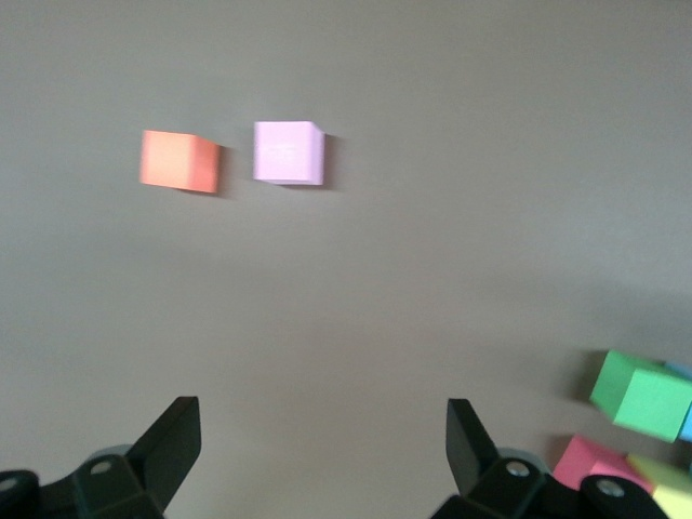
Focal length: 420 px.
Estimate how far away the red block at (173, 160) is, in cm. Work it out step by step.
Physical size ≈ 8.6 cm
Endpoints: (142, 157), (217, 165)
Size in pixels = √((217 - 142)² + (165 - 157)²) = 75 px
Distance = focal length × physical size / size in pixels = 420 × 8.6 / 75 = 48.2 cm
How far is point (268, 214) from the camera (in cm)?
53.1
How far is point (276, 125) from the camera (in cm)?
45.6
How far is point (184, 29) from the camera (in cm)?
52.4
